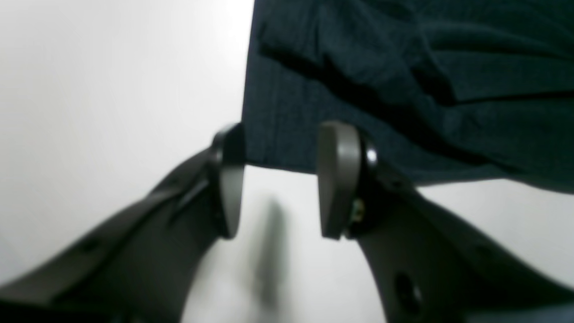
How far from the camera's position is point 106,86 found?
0.144 meters

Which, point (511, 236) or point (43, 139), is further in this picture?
point (511, 236)

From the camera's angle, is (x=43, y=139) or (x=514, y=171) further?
(x=514, y=171)

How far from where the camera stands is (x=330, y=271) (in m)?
0.171

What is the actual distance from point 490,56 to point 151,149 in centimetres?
22.6

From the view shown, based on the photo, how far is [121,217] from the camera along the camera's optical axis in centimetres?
6.5

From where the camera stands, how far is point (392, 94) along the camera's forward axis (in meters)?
0.159

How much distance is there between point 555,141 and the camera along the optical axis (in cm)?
20.2

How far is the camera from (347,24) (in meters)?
0.162

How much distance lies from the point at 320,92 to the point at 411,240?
0.373 ft

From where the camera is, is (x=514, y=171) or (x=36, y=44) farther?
(x=514, y=171)

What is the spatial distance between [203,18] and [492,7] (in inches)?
7.52

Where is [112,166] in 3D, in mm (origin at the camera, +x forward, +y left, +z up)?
(146, 94, -2)

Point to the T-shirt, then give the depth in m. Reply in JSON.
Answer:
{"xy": [412, 79], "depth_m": 0.161}

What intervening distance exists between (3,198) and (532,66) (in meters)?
0.337

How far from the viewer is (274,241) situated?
163 millimetres

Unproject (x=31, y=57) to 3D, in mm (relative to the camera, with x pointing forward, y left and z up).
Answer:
(138, 131, 53)

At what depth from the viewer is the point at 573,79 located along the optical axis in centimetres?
20.0
